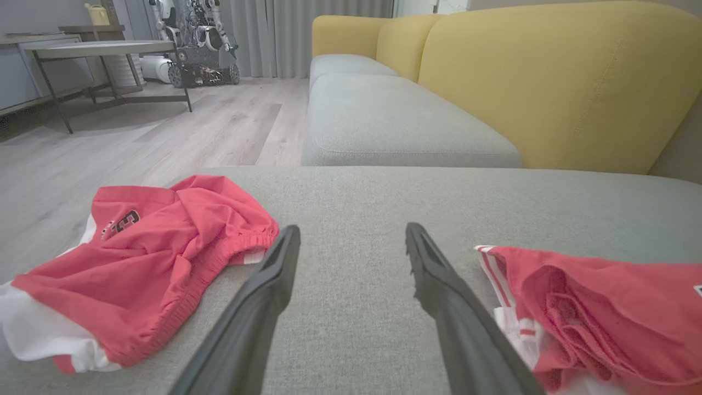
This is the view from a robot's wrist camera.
The distance between the lens and the low table at (98, 49) is 1.371 meters.
From the viewpoint of this photo, the folded garment at (592, 307) is 0.158 meters away.
From the lens, the surface at (357, 209) is about 0.337 meters away.
From the viewpoint of this photo, the surface at (402, 61) is 1.766 meters away.
From the camera's viewpoint, the closer of the surface at (126, 144) and the surface at (363, 92) is the surface at (363, 92).
From the look of it, the surface at (515, 20) is 0.793 meters from the camera.
In this photo, of the surface at (603, 246) and the surface at (462, 350), the one closer to the camera is the surface at (462, 350).
The distance from the folded garment at (592, 307) to the surface at (603, 246) is 0.188 meters.
